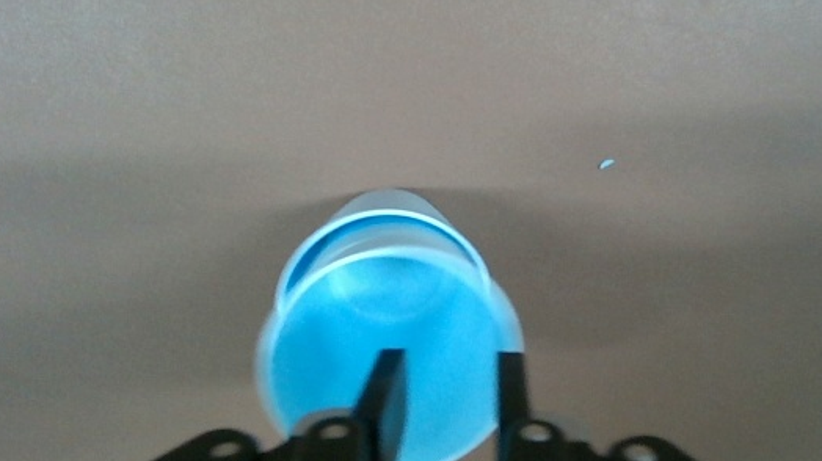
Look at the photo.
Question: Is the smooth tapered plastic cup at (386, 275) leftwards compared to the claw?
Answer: Yes

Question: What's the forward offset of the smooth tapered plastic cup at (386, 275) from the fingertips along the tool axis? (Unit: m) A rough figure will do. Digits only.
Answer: 0.11

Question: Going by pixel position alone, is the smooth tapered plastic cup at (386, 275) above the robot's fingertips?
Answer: Yes

